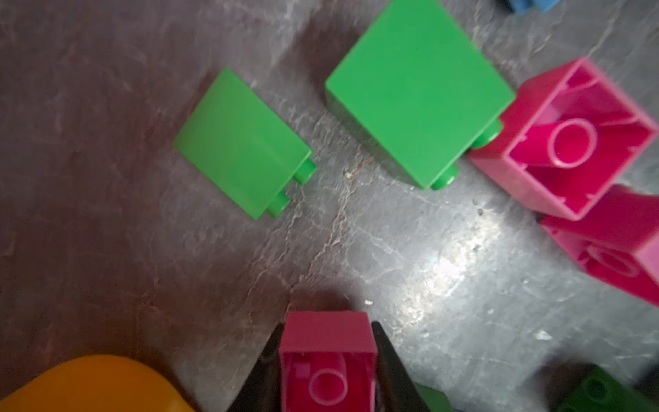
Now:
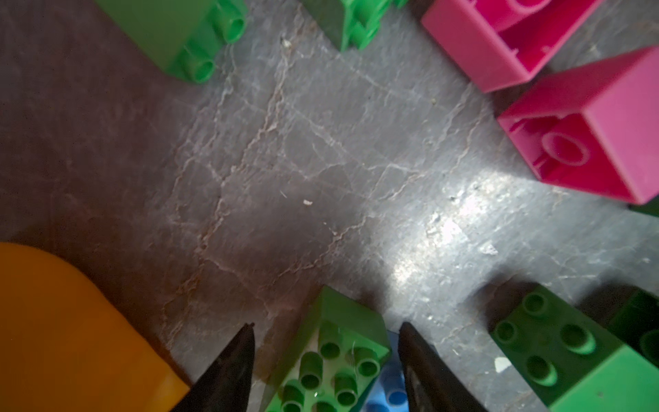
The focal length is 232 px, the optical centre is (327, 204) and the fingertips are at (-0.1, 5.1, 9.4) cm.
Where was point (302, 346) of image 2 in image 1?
out of view
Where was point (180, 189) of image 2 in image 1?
[253, 297]
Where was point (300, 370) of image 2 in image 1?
out of view
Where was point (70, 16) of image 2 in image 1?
[166, 167]
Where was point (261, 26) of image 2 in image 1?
[326, 163]
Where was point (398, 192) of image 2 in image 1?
[453, 289]
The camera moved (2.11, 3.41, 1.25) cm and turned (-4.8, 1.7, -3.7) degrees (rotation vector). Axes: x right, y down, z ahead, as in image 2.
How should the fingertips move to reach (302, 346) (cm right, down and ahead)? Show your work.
Same point in image 1: out of view, so can't triangulate
Depth by eye: about 9.3 cm
Right of the camera: about -1.0 cm
Down from the camera: about 5.3 cm
From the fingertips = (right, down, depth) - fingertips = (-1.0, 5.3, 9.3) - (-0.1, 5.1, 9.4) = (-0.9, 0.2, -0.1) cm
Between the fingers? yes
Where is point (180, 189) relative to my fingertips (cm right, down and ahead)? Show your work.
Same point in image 1: (253, 297)
Lens distortion: small, but non-square pixels can throw off triangulation
Depth by eye: about 9.5 cm
Right of the camera = (x - centre x) * depth / focal length = (180 - 327) * 9.5 / 232 = -6.0 cm
Down from the camera = (y - centre y) * depth / focal length = (189 - 204) * 9.5 / 232 = -0.6 cm
From the fingertips = (right, down, depth) - fingertips = (-6.0, -0.6, 9.5) - (-0.1, 5.1, 9.4) = (-5.9, -5.7, 0.1) cm
Between the fingers? no
